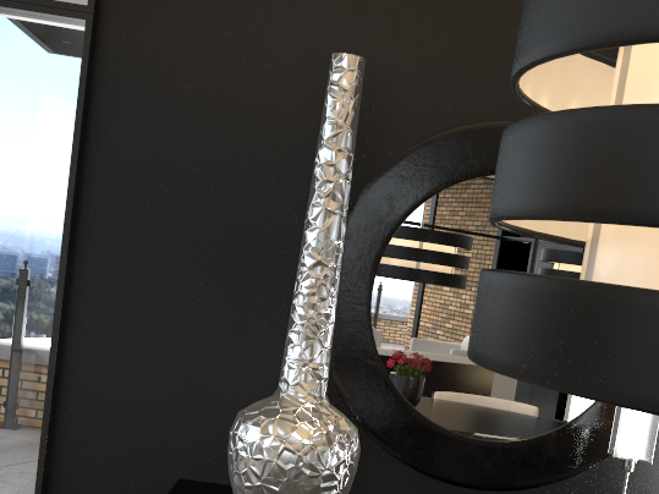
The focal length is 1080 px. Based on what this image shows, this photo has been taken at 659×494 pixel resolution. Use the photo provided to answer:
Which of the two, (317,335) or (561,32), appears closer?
(561,32)

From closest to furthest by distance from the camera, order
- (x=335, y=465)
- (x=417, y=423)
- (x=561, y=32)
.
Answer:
(x=561, y=32)
(x=335, y=465)
(x=417, y=423)

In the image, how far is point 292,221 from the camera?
316cm

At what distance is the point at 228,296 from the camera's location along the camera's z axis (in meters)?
3.16

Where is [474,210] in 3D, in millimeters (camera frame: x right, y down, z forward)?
(419, -102, 3137)

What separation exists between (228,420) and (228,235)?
538mm

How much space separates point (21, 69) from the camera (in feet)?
10.4

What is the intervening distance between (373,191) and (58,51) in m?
0.96

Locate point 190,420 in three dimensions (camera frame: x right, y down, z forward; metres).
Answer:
(-0.41, 0.51, 3.16)

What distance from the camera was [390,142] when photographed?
316 centimetres

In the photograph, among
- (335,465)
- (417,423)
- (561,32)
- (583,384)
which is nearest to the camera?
(583,384)

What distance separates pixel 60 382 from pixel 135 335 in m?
0.26

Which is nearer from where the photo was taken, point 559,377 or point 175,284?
point 559,377

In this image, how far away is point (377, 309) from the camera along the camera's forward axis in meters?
3.14

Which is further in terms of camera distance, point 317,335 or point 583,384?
point 317,335

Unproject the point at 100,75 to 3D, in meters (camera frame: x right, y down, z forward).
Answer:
(-0.64, -0.47, 3.17)

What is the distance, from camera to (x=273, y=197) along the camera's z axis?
10.4 feet

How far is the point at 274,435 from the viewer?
8.64 feet

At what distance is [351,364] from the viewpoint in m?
3.13

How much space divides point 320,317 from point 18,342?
981 millimetres

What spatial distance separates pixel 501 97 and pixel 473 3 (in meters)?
0.27

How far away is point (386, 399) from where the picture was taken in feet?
10.3

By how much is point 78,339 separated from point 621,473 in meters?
1.65
